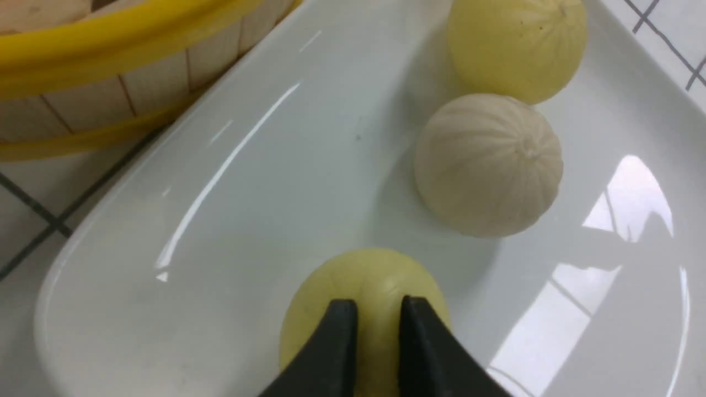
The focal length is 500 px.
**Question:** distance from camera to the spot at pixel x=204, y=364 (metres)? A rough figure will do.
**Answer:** 0.15 m

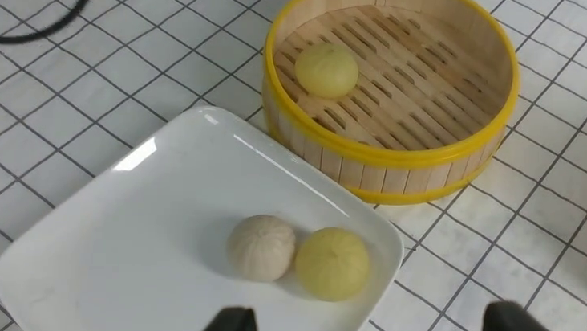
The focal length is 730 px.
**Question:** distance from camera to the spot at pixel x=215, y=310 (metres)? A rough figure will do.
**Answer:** 0.54 m

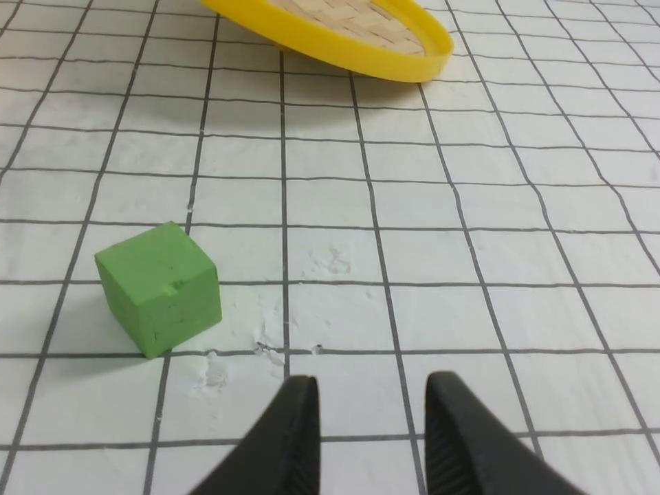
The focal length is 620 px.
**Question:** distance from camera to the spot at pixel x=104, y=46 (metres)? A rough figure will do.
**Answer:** 0.44 m

